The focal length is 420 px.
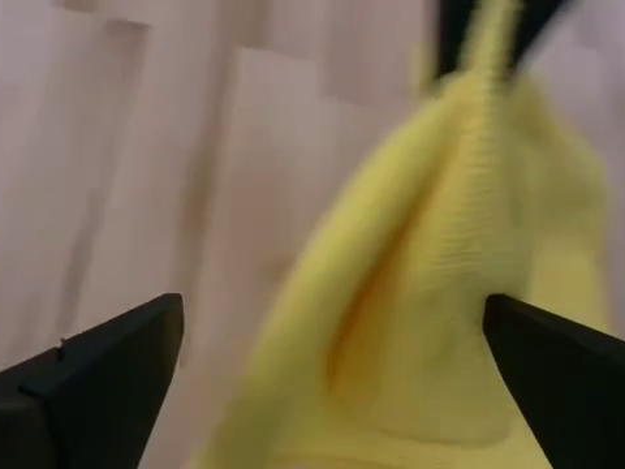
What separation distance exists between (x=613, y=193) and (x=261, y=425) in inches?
8.78

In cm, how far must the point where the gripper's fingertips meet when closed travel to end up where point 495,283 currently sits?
4.0

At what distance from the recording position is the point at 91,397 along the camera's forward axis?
0.066m

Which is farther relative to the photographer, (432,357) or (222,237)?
(222,237)

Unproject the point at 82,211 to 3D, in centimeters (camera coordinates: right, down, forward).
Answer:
(-9.2, -0.9, 16.4)

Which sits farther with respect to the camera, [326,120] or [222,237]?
[326,120]

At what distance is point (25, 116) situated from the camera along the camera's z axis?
171mm

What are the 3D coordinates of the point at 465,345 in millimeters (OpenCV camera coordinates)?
(43, 31, 119)

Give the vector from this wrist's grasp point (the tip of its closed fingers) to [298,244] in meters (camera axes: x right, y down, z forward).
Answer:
(-0.012, -0.016, 0.072)

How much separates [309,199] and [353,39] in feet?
0.321

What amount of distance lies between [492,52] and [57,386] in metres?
0.089

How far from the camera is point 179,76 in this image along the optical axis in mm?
194

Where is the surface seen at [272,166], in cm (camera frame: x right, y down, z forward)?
(-1.8, -3.1, 19.0)

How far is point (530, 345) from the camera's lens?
0.090 m

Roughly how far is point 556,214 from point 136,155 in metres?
0.205

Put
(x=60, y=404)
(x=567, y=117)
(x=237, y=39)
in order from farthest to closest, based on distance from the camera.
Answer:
1. (x=567, y=117)
2. (x=237, y=39)
3. (x=60, y=404)

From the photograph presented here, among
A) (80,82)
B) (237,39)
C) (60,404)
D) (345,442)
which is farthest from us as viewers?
(237,39)

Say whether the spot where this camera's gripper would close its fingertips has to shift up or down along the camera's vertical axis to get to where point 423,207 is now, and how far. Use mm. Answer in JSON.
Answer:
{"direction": "up", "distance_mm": 26}

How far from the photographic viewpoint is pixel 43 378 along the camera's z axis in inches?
2.39

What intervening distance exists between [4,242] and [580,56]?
0.323 metres

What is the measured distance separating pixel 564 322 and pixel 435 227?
32 millimetres

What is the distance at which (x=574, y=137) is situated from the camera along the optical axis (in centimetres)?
24.1

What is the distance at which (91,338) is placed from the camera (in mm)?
77

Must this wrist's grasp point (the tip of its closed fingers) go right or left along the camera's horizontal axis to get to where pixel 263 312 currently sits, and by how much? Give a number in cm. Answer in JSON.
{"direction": "left", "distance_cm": 2.6}

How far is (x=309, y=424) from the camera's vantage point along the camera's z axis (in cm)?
15.5

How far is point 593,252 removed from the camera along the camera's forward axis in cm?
21.9

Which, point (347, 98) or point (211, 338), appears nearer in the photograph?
point (211, 338)
